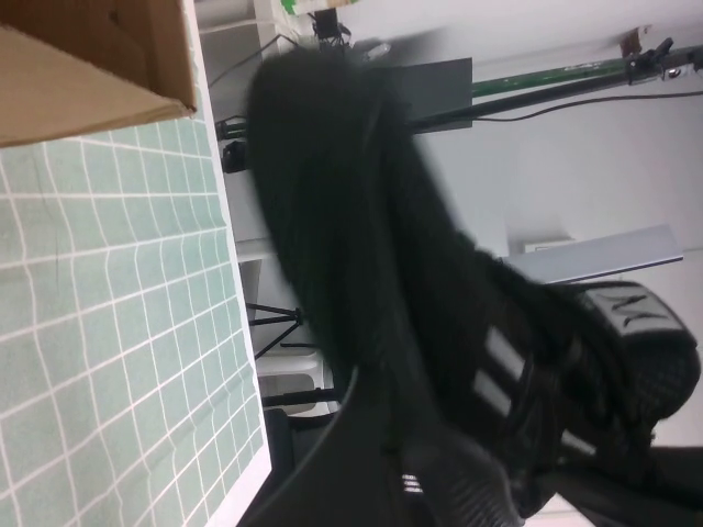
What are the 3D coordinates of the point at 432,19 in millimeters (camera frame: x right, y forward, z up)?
(202, 1574, 601)

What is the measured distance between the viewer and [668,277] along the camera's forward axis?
2065 mm

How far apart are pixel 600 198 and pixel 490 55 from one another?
0.574m

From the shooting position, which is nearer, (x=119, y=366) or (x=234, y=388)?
(x=119, y=366)

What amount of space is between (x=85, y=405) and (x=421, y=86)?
1.410 metres

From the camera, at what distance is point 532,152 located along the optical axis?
2.146 m

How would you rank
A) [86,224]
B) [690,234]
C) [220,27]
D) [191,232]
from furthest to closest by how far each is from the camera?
1. [690,234]
2. [220,27]
3. [191,232]
4. [86,224]

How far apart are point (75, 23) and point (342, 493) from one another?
33.9cm

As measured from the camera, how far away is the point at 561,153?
2129mm

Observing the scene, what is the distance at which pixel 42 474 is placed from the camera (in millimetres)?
371

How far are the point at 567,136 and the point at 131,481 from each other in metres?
1.955

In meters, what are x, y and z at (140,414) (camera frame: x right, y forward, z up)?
(-0.149, 0.483, -0.102)

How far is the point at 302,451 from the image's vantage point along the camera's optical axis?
72.18 inches

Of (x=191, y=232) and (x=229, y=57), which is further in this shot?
(x=229, y=57)

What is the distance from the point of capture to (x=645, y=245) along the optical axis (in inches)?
73.13

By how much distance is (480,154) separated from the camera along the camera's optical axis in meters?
2.176

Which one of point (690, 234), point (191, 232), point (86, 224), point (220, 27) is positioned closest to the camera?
point (86, 224)

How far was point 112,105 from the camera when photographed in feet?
0.979

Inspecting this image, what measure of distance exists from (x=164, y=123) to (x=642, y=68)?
0.590m

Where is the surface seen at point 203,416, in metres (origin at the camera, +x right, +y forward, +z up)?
(-0.126, 0.591, -0.127)

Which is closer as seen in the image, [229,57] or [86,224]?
[86,224]

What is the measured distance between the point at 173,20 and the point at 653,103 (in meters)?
2.059

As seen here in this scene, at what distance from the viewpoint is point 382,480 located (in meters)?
0.072
